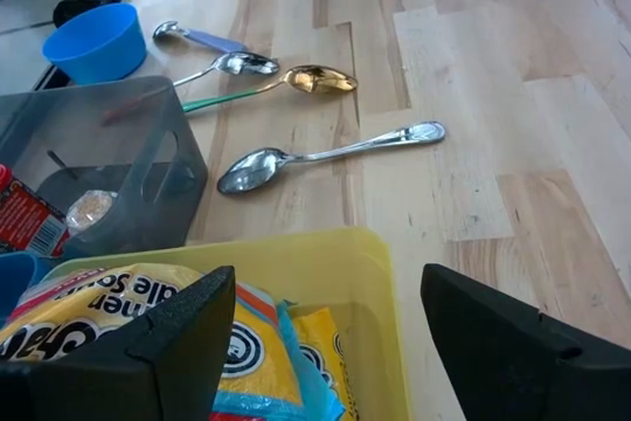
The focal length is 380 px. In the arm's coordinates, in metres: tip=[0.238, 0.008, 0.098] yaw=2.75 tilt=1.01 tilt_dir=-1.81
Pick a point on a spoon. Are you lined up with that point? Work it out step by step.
Spoon: at (257, 167)
Going straight down, the gripper lands at: (364, 375)
Offset right in the picture ≈ -0.066 m
Offset up in the picture ≈ 0.155 m
Picture right, in the arm's axes = (cos(yaw), sin(yaw)) = (cos(2.75), sin(2.75)) = (-0.924, 0.382)
Picture up, in the arm's axes = (-sin(yaw), cos(yaw)) = (-0.382, -0.924)
Move = offset right × picture right + offset up × picture up = -0.066 × (-0.924, 0.382) + 0.155 × (-0.382, -0.924) = (0.002, -0.168) m
Goal = tip + move = (0.238, 0.008) + (0.002, -0.168) = (0.240, -0.160) m
Length of the move = √(0.002² + (-0.168)²) = 0.168 m
Lined up (within 0.02 m)? 0.168 ≥ 0.02, so no
